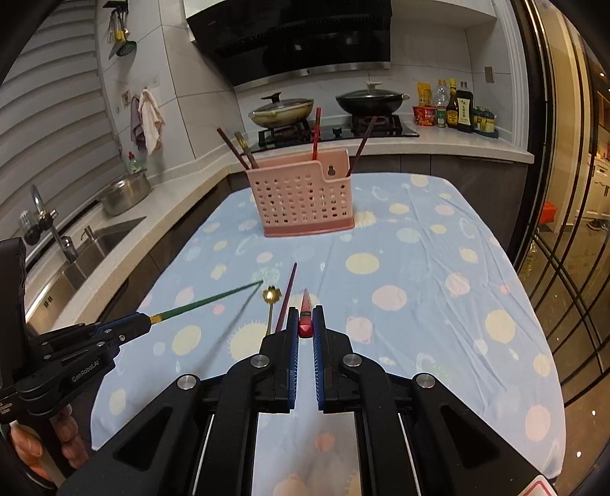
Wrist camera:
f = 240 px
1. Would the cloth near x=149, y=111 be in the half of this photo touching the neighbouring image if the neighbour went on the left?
yes
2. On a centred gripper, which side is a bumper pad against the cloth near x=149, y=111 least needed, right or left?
right
